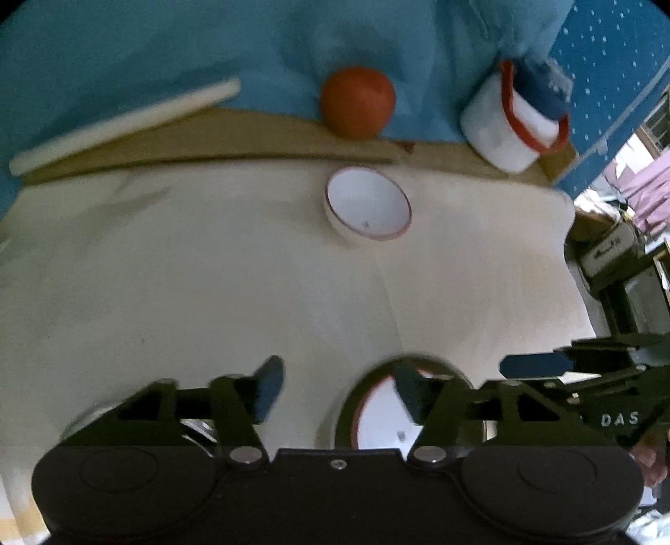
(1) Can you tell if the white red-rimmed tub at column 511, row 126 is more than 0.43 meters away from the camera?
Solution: nope
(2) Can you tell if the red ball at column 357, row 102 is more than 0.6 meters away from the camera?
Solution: nope
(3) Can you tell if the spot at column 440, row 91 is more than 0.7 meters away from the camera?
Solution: nope
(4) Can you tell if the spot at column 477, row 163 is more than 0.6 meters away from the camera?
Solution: nope
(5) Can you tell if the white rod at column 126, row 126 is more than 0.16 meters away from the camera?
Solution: yep
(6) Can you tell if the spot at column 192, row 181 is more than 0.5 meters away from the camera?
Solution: nope
